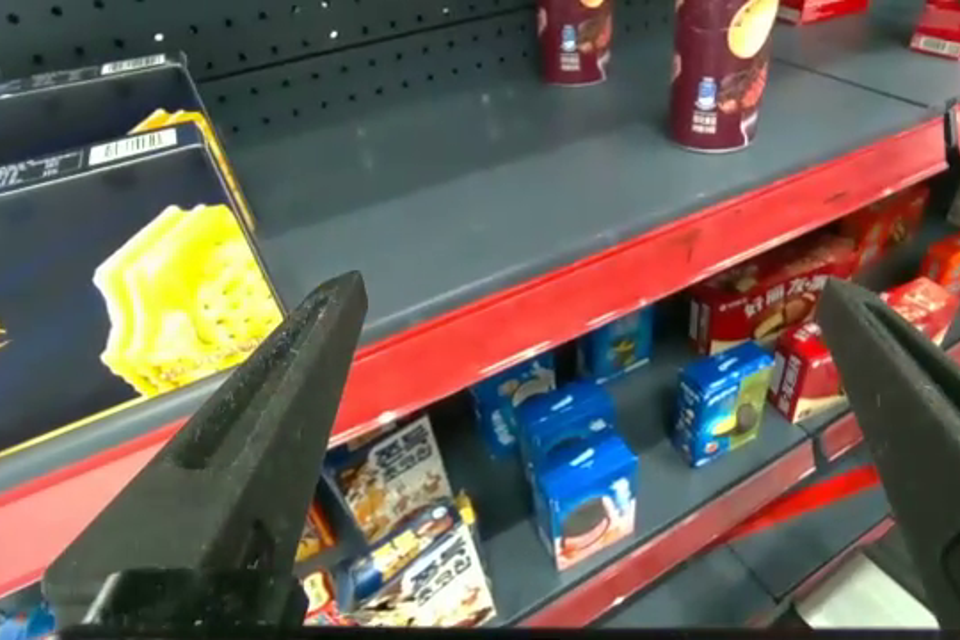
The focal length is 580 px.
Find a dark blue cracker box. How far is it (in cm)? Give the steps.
Location: (102, 267)
Edge pixels: (42, 159), (135, 402)
Size in the image = √((135 - 42)² + (402 - 159)²) = 260 px
Real size ≈ 10.7 cm
Distance = focal length × real size / size in the image = 580 × 10.7 / 260 = 23.9 cm
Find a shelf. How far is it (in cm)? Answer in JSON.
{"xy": [564, 178], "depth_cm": 39.8}
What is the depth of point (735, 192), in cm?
37.7
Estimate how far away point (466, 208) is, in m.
0.375
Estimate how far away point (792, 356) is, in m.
0.702
